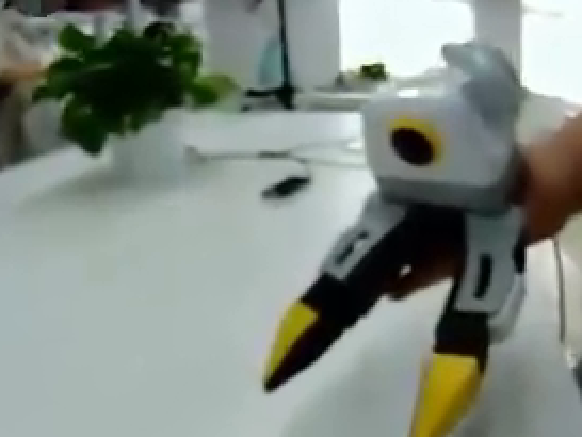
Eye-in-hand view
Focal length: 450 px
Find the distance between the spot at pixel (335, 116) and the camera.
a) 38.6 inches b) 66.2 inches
b

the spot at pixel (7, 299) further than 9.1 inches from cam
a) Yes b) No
a

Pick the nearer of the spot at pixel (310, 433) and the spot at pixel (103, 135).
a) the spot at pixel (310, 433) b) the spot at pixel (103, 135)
a

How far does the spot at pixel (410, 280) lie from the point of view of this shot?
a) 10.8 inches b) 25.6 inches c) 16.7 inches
a

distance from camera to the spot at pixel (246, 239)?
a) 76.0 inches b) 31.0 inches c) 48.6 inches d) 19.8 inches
d

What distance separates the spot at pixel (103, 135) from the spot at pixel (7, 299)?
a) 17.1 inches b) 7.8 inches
a

